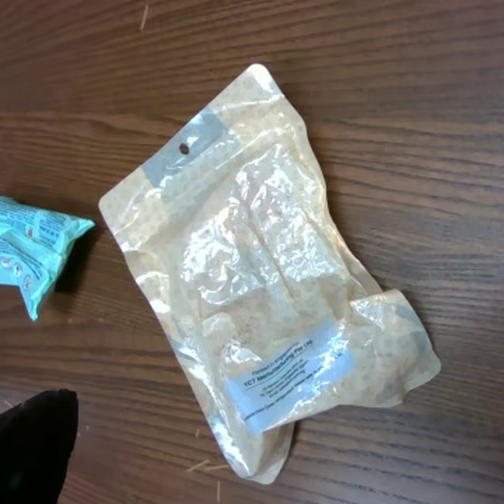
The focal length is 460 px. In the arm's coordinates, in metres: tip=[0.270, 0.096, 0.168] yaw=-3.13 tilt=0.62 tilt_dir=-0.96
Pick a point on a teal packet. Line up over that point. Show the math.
Teal packet: at (20, 237)
Going straight down, the gripper lands at: (400, 337)
Gap right in the picture: about -0.293 m
Gap up in the picture: about 0.060 m
Picture right, in the arm's axes = (cos(yaw), sin(yaw)) = (cos(-3.13), sin(-3.13)) = (-1.000, -0.012)
Picture up, in the arm's axes = (-sin(yaw), cos(yaw)) = (0.012, -1.000)
Move = gap right * picture right + gap up * picture up = -0.293 * (-1.000, -0.012) + 0.060 * (0.012, -1.000) = (0.294, -0.056) m
Target = tip + move = (0.270, 0.096) + (0.294, -0.056) = (0.564, 0.040) m
Length of the move = sqrt(0.294^2 + (-0.056)^2) = 0.299 m
Lined up to begin with (within 0.02 m)? 0.299 >= 0.02, so no
